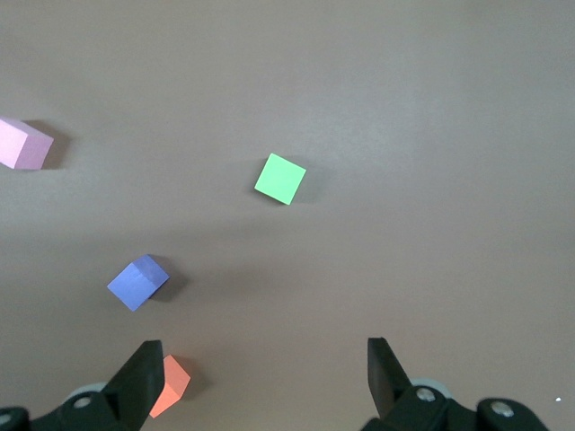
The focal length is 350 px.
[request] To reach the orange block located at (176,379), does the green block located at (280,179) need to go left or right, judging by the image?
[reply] Left.
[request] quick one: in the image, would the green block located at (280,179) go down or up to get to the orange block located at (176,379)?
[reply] Down.
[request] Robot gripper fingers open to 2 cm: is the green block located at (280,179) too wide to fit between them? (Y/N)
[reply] Y.
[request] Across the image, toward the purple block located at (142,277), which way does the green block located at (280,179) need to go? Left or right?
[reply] Left.
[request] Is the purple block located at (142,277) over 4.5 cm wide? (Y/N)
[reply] Y.
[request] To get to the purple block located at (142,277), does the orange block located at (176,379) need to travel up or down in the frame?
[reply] Up.
